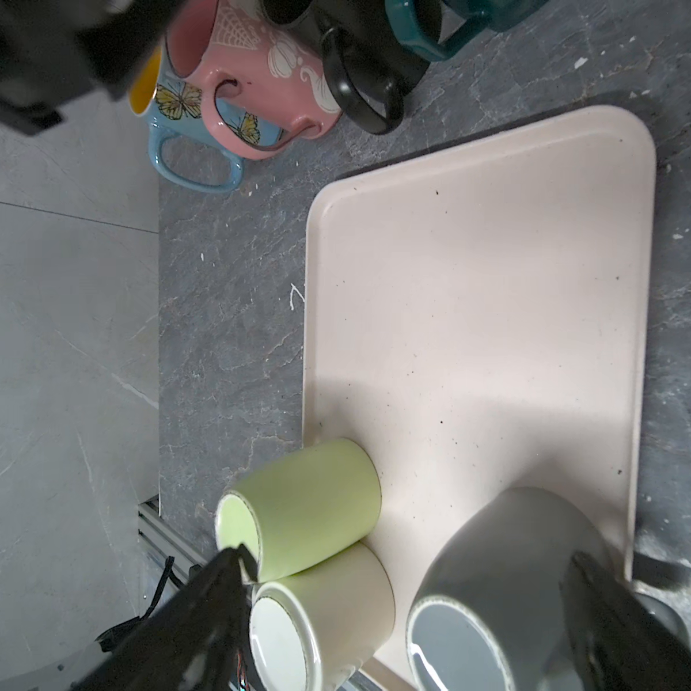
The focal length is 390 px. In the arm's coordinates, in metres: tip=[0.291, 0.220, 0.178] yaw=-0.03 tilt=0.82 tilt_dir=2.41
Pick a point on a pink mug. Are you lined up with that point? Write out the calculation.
Pink mug: pixel (235, 56)
Spot straight below the gripper: (579, 444)
Gap right in the image ≈ -0.188 m
Gap up in the image ≈ 0.238 m
Image right, in the arm's axes = (cos(yaw), sin(yaw)) = (cos(-0.03), sin(-0.03)) = (1.000, -0.030)
Image up, in the arm's axes = (-sin(yaw), cos(yaw)) = (0.030, 1.000)
Move = gap right × image right + gap up × image up = -0.188 × (1.000, -0.030) + 0.238 × (0.030, 1.000) = (-0.181, 0.244) m
Goal = tip + move = (0.291, 0.220) + (-0.181, 0.244) = (0.110, 0.464) m
Distance to move = √((-0.181)² + 0.244²) = 0.304 m
Lined up (within 0.02 m)? 0.304 ≥ 0.02, so no
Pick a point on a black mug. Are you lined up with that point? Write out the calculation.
Black mug: pixel (342, 30)
Spot straight below the gripper: (579, 444)
Gap right in the image ≈ -0.112 m
Gap up in the image ≈ 0.234 m
Image right, in the arm's axes = (cos(yaw), sin(yaw)) = (cos(-0.03), sin(-0.03)) = (1.000, -0.030)
Image up, in the arm's axes = (-sin(yaw), cos(yaw)) = (0.030, 1.000)
Move = gap right × image right + gap up × image up = -0.112 × (1.000, -0.030) + 0.234 × (0.030, 1.000) = (-0.105, 0.237) m
Goal = tip + move = (0.291, 0.220) + (-0.105, 0.237) = (0.186, 0.457) m
Distance to move = √((-0.105)² + 0.237²) = 0.259 m
Lined up (within 0.02 m)? 0.259 ≥ 0.02, so no
